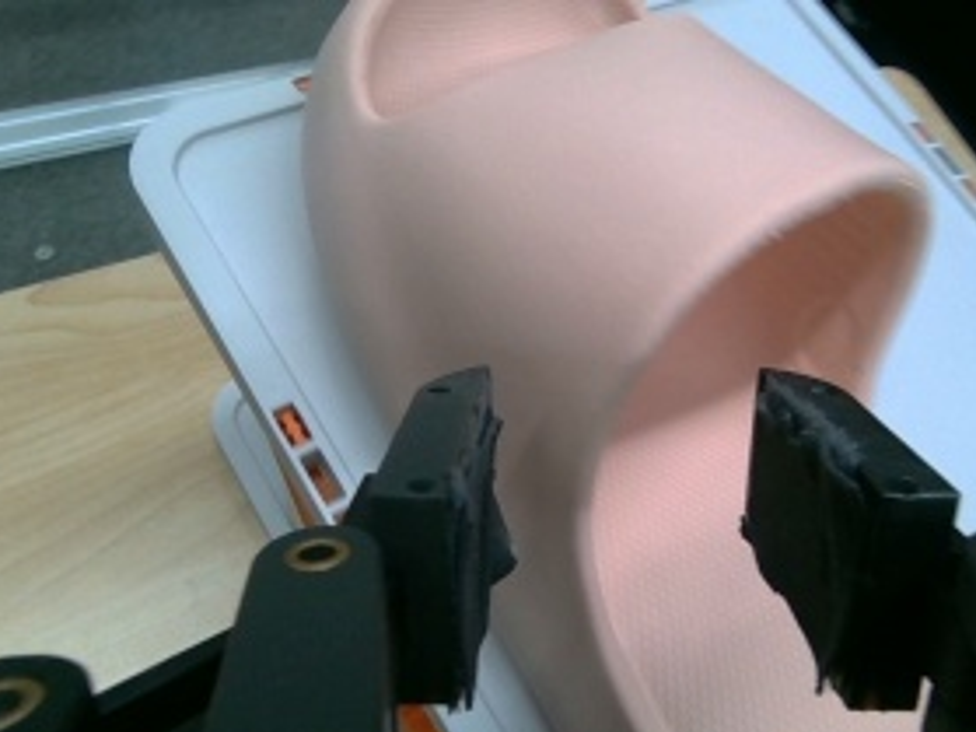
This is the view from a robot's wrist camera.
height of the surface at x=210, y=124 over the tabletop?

176 millimetres

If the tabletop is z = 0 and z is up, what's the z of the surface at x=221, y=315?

176 millimetres

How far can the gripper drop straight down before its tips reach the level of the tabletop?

240 millimetres

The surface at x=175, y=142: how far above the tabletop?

176 millimetres

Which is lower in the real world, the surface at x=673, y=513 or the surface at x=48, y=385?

the surface at x=48, y=385

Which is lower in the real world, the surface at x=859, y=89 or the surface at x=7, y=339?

the surface at x=7, y=339

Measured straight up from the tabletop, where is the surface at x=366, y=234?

200 millimetres

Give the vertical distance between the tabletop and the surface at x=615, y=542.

177 millimetres

